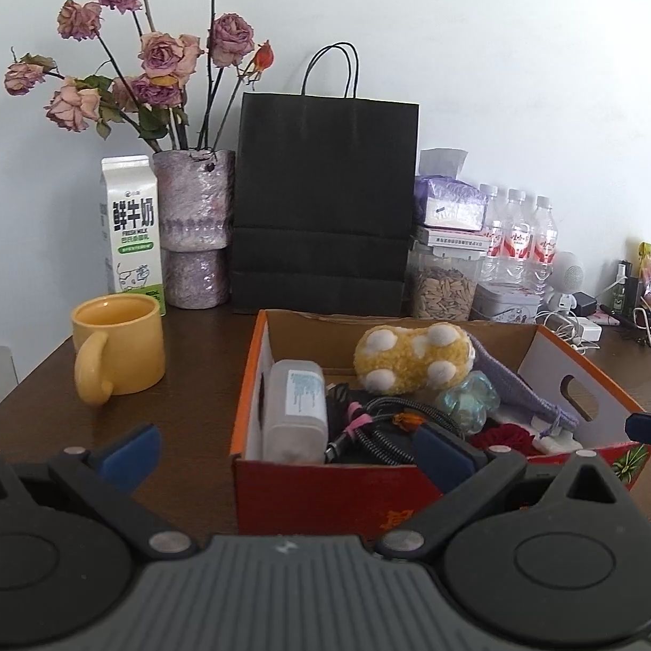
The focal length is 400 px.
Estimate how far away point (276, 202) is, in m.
0.540
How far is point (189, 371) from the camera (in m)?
0.425
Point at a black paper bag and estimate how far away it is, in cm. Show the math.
Location: (325, 202)
Opposite edges: (232, 201), (415, 210)
Size in pixels = sqrt((415 - 232)^2 + (210 - 201)^2) = 183 px
True size ≈ 25.9 cm
Depth = focal length * true size / size in pixels = 400 * 25.9 / 183 = 56.6 cm
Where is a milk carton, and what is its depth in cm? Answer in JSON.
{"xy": [133, 229], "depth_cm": 49.9}
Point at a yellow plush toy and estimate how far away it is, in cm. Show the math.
Location: (413, 356)
Opposite edges: (413, 328), (415, 392)
Size in pixels = sqrt((415 - 413)^2 + (392 - 328)^2) = 64 px
True size ≈ 5.2 cm
Depth = focal length * true size / size in pixels = 400 * 5.2 / 64 = 32.5 cm
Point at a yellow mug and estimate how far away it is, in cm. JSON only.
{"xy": [120, 348], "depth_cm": 34.8}
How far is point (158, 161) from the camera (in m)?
0.509
